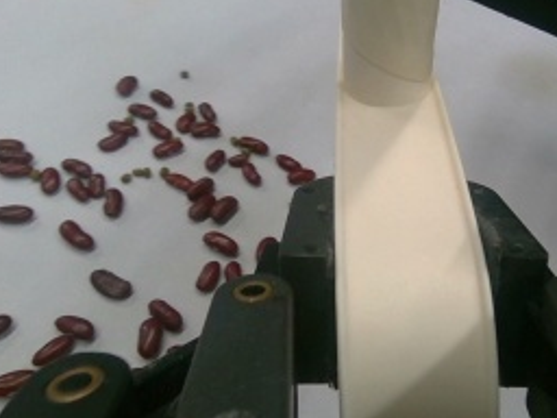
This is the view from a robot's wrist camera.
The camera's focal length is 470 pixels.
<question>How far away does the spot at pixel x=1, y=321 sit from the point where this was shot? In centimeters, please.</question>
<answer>about 19.2 centimeters</answer>
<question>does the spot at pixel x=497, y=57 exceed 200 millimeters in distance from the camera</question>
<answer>yes</answer>
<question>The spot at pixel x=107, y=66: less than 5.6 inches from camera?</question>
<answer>no</answer>
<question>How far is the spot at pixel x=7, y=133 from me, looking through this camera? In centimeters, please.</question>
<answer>about 26.0 centimeters</answer>
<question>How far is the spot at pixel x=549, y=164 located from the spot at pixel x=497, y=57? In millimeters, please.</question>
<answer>about 133 millimeters</answer>
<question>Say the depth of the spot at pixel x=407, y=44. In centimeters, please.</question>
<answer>about 9.0 centimeters</answer>
